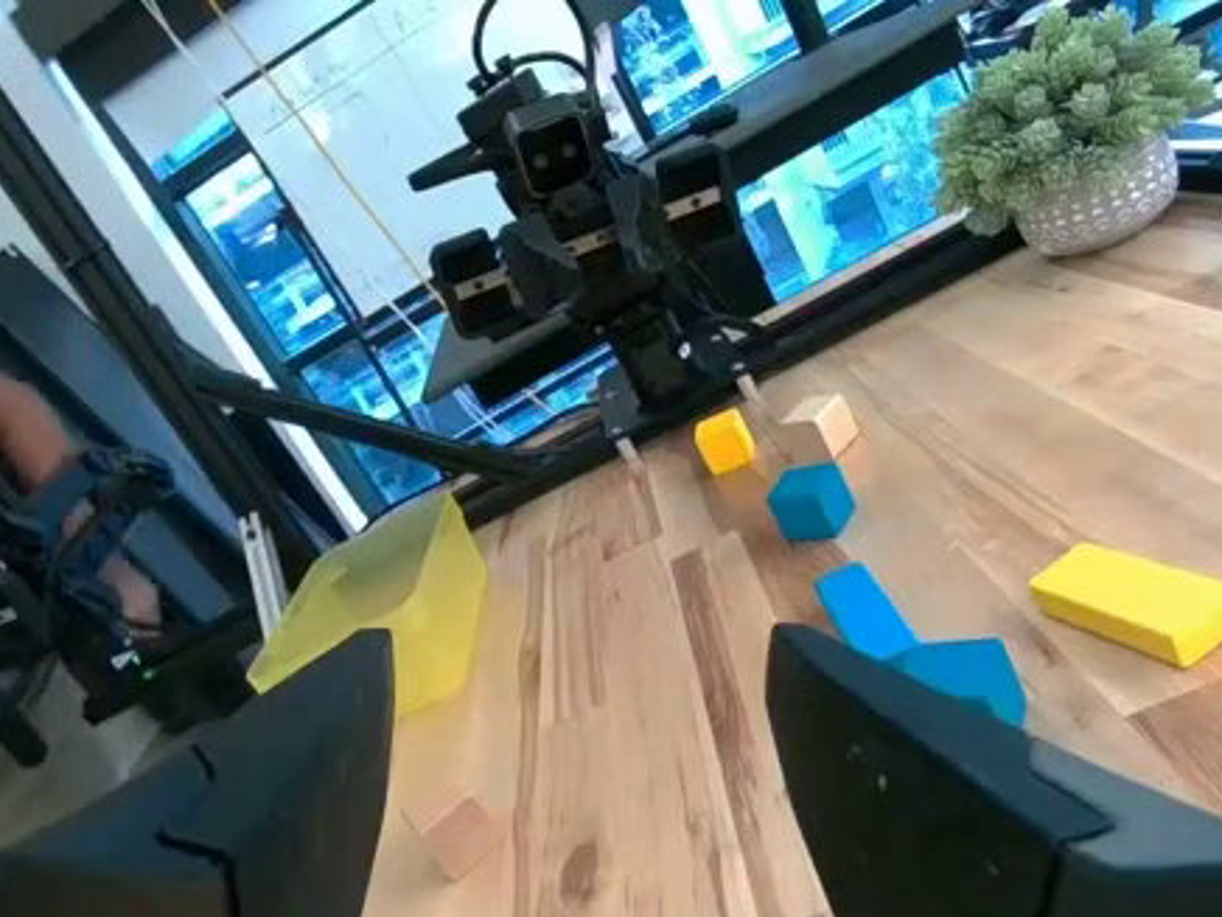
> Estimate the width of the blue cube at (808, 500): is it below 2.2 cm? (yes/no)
No.
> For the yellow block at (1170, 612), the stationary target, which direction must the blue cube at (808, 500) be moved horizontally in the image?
right
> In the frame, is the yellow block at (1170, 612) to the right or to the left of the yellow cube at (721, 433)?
right
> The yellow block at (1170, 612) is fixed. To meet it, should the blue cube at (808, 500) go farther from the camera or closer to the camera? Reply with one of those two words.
closer
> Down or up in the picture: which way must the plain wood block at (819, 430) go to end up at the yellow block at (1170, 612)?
down
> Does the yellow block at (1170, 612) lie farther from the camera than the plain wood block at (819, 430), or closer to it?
closer
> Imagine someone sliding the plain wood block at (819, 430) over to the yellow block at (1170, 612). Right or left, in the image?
right
